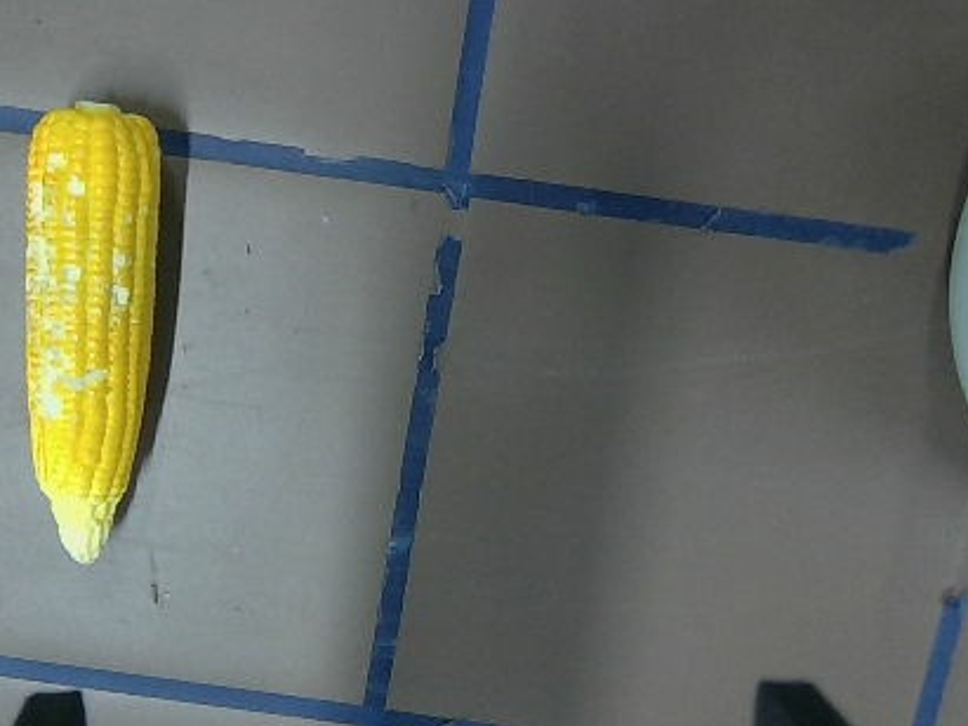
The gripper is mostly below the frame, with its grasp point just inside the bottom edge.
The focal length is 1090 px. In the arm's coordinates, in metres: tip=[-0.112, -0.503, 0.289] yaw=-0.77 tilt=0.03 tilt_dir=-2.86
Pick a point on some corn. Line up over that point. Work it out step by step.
Corn: at (90, 331)
Going straight down, the gripper lands at: (374, 358)
Offset right in the image ~ -0.106 m
Offset up in the image ~ 0.020 m
Image right, in the arm's axes = (cos(yaw), sin(yaw)) = (cos(-0.77), sin(-0.77)) = (0.718, -0.696)
Image up, in the arm's axes = (-sin(yaw), cos(yaw)) = (0.696, 0.718)
Move = offset right * image right + offset up * image up = -0.106 * (0.718, -0.696) + 0.020 * (0.696, 0.718) = (-0.062, 0.088) m
New position = tip + move = (-0.112, -0.503) + (-0.062, 0.088) = (-0.174, -0.415) m
Length of the move = sqrt((-0.062)**2 + 0.088**2) = 0.108 m
Lined up already (within 0.02 m)? 0.108 >= 0.02, so no
